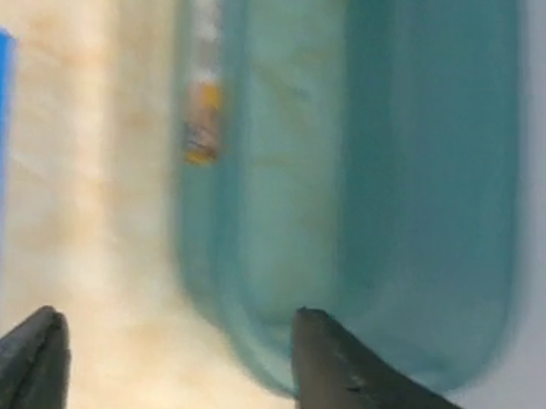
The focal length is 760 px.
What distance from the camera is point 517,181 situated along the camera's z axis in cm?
51.1

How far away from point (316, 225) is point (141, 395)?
0.17 meters

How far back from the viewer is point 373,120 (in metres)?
0.55

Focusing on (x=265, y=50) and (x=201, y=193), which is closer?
(x=201, y=193)

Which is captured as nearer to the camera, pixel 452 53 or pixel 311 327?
pixel 311 327

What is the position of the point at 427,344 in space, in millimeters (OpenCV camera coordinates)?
(95, 88, 483)

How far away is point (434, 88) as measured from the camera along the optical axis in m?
0.55

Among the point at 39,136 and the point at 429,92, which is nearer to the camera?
the point at 39,136

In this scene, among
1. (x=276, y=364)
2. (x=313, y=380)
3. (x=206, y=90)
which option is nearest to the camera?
(x=313, y=380)

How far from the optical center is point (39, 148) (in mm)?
381

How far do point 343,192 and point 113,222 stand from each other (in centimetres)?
18.1

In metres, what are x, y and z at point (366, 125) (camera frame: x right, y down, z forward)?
(0.064, -0.055, 0.544)

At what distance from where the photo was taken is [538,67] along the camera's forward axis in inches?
20.29

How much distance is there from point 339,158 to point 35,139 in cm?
22.0

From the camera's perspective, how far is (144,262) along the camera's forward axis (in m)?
0.42

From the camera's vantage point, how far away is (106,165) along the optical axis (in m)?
0.41

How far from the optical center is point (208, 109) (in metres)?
0.39

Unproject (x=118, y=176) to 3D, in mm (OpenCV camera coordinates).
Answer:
(-85, -15, 410)

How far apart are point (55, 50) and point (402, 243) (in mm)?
276

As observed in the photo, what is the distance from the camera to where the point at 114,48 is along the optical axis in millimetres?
415

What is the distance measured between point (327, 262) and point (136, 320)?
151 millimetres

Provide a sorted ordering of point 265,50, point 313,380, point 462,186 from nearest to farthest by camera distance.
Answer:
point 313,380 → point 265,50 → point 462,186

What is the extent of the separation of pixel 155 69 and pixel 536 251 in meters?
0.27
